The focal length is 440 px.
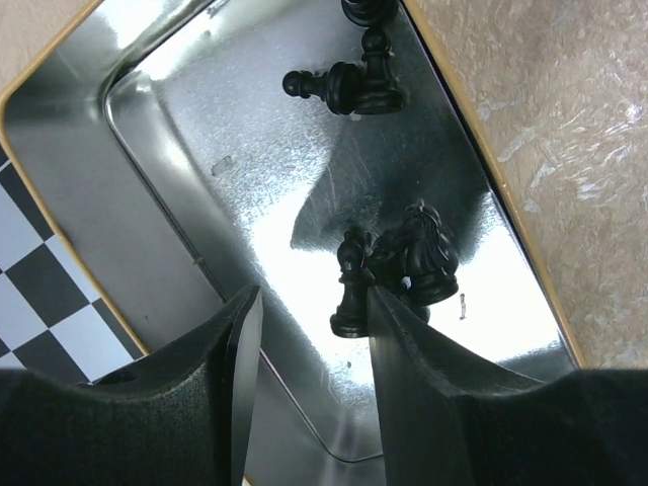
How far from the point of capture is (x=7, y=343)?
20.8 cm

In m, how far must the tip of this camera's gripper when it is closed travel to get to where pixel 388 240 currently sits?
0.032

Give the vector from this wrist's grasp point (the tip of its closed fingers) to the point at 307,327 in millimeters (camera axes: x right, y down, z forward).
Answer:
(-4, 17, 31)

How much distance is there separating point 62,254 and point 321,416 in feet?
0.430

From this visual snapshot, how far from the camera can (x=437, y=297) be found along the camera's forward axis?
0.145 meters

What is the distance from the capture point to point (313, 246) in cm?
16.6

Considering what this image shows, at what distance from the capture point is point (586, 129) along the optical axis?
133mm

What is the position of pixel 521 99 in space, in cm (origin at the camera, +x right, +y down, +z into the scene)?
(6.0, -4.4, 13.5)

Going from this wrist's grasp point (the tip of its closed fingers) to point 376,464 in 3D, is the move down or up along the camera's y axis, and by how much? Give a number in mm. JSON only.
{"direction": "down", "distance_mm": 83}

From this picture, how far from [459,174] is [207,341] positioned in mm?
96

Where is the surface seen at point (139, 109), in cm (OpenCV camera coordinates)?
(-6.9, -5.0, 16.3)

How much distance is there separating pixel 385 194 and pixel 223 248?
2.69 inches

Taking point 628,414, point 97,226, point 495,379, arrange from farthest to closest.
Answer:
point 97,226
point 495,379
point 628,414

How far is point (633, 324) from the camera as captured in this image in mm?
150

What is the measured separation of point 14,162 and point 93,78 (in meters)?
0.040

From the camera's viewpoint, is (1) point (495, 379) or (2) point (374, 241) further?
(2) point (374, 241)

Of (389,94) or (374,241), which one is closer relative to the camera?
(389,94)

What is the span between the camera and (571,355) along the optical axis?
156 millimetres

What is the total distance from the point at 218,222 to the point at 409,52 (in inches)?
3.62

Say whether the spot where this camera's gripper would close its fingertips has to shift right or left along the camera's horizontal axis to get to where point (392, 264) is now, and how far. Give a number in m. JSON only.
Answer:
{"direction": "right", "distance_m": 0.027}

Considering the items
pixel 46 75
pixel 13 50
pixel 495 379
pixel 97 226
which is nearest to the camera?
pixel 495 379

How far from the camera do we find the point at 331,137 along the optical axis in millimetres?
150

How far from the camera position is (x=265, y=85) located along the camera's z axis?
0.150 m

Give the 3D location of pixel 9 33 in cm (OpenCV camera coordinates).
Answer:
(-12.2, -8.1, 16.8)

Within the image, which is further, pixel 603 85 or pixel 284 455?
pixel 284 455

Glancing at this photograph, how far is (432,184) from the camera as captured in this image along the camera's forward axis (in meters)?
0.147

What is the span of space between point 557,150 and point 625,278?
5.0 centimetres
